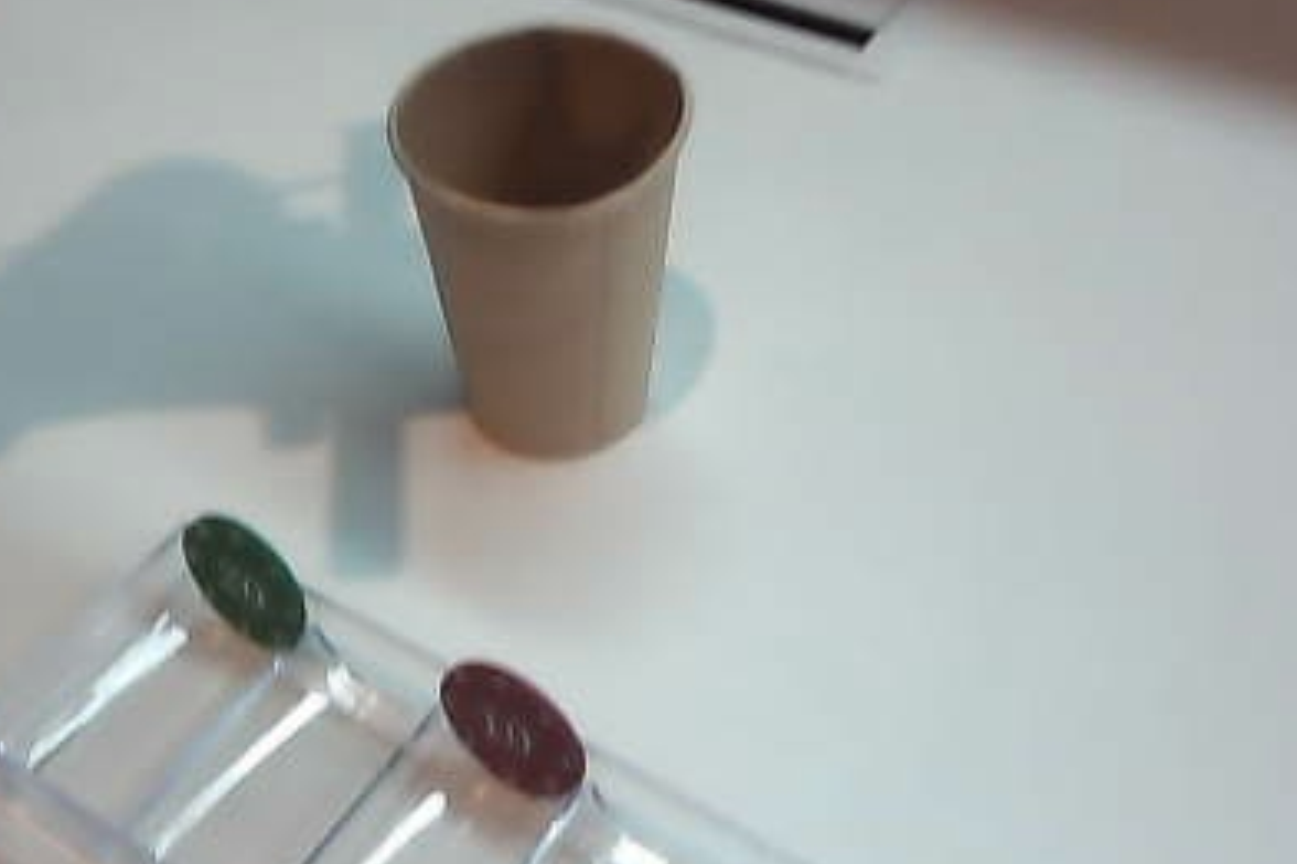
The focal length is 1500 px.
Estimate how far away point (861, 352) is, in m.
0.434
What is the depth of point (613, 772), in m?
0.351
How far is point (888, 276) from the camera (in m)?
0.453
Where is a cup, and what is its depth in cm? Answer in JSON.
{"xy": [537, 134], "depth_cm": 40.0}
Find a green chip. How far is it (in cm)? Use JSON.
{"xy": [236, 564], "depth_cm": 36.2}
